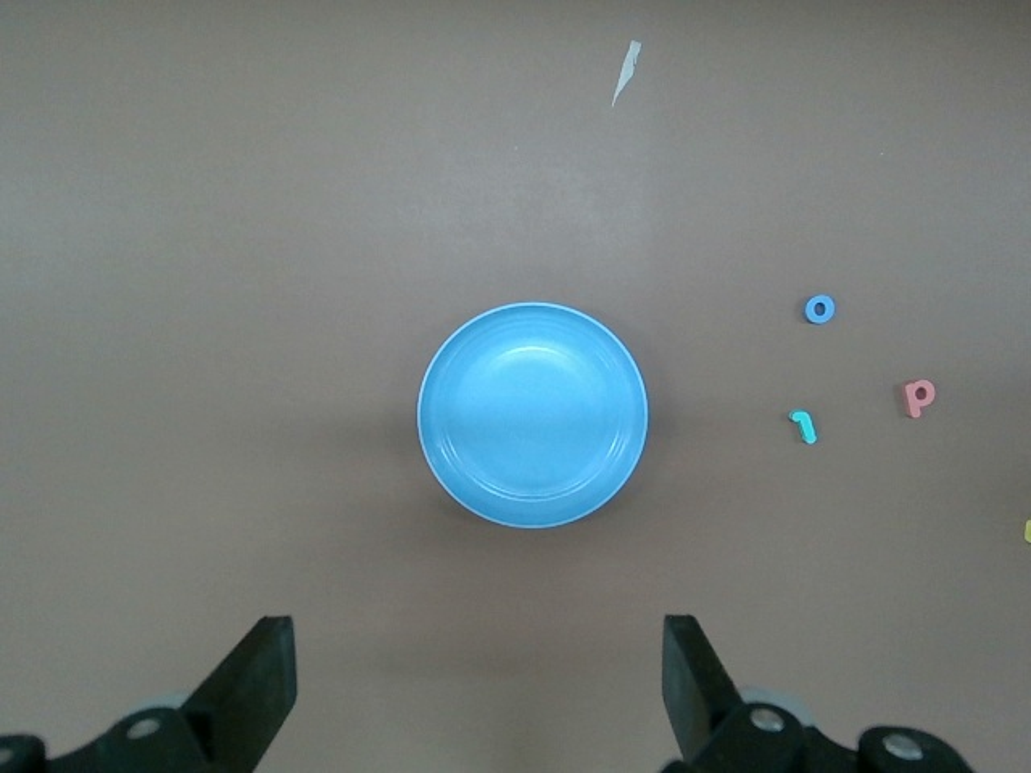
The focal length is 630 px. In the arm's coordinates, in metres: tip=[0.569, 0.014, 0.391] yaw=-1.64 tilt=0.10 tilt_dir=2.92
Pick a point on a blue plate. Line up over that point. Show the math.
Blue plate: at (532, 398)
Spot straight below the gripper: (515, 382)
Gap right in the picture ≈ 0.014 m
Gap up in the picture ≈ -0.014 m
Picture right, in the arm's axes = (cos(yaw), sin(yaw)) = (cos(-1.64), sin(-1.64)) = (-0.069, -0.998)
Picture up, in the arm's axes = (-sin(yaw), cos(yaw)) = (0.998, -0.069)
Move = gap right × picture right + gap up × picture up = 0.014 × (-0.069, -0.998) + (-0.014) × (0.998, -0.069) = (-0.015, -0.013) m
Target = tip + move = (0.569, 0.014) + (-0.015, -0.013) = (0.554, 0.001) m
Distance to move = √((-0.015)² + (-0.013)²) = 0.01985 m
Lined up before the move (within 0.02 m)? 0.01985 < 0.02, so yes
